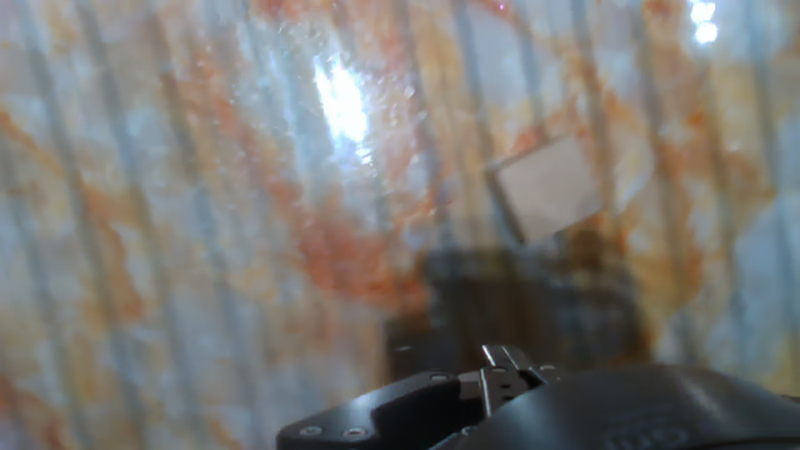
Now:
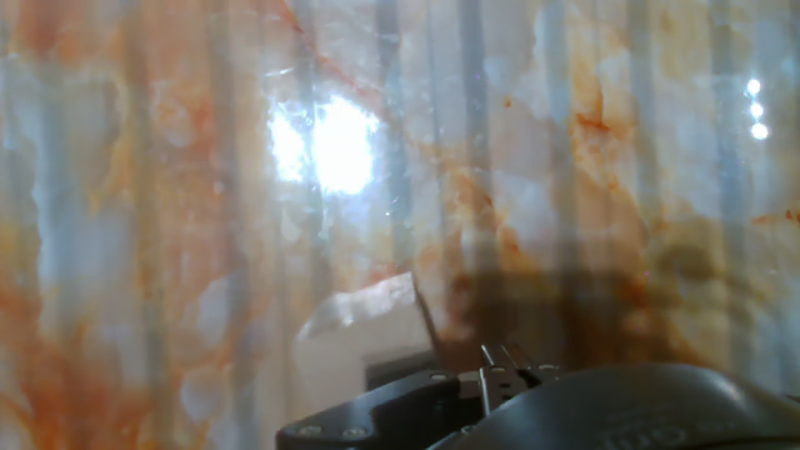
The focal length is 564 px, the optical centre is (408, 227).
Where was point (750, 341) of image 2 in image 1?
[780, 140]
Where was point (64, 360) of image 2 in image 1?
[325, 221]
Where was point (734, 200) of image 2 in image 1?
[759, 44]
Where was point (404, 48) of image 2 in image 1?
out of view
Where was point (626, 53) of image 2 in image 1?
out of view
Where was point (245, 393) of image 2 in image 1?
[447, 225]
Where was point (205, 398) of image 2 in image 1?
[422, 232]
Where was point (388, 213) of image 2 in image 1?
[526, 88]
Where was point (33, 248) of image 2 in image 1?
[291, 148]
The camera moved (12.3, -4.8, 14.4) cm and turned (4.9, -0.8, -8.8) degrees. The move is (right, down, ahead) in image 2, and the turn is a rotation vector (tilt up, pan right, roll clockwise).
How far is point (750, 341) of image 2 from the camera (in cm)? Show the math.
In image 1: (780, 140)
Lens distortion: small
With the camera's turn undone = (780, 140) rotated by (-4.9, 0.8, 8.8) degrees = (795, 247)
Shift in y = 247 - 341 = -94 px
Pixels from centre = 247 - 227 = 20 px
Depth = (focal length · move down - pixels from centre · move ahead) / shift = (564 · (-4.8) - 20 · 14.4) / (-94) = (-2707.2 - 288) / (-94) = -2995.2 / (-94) = 31.9 cm
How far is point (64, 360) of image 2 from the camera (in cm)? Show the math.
In image 1: (325, 221)
Lens distortion: small
With the camera's turn undone = (325, 221) rotated by (-4.9, 0.8, 8.8) degrees = (331, 257)
Shift in x = 331 - 64 = 267 px
Pixels from centre = 331 - 408 = -77 px
Depth = (focal length · move right - pixels from centre · move ahead) / shift = (564 · 12.3 - (-77) · 14.4) / 267 = (6937.2 - (-1108.8)) / 267 = 8046 / 267 = 30.1 cm
